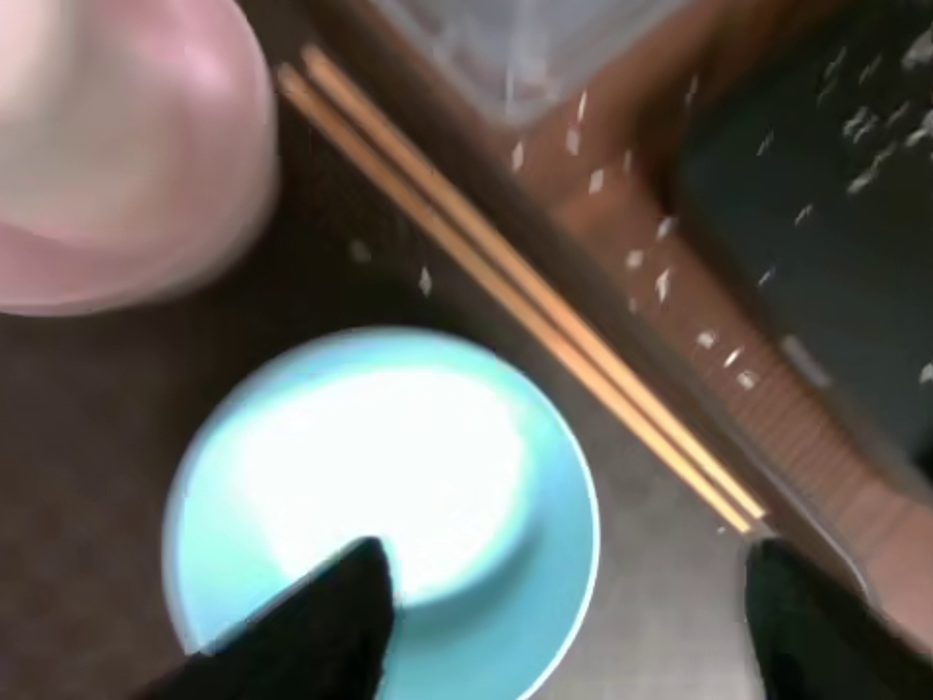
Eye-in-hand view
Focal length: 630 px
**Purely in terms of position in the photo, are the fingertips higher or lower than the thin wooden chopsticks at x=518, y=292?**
lower

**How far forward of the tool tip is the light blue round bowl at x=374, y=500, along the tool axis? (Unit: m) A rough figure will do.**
0.11

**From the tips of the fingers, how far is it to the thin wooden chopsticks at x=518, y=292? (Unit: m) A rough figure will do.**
0.15

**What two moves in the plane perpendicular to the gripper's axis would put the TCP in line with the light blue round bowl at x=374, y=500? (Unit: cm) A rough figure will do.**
left 7 / down 7

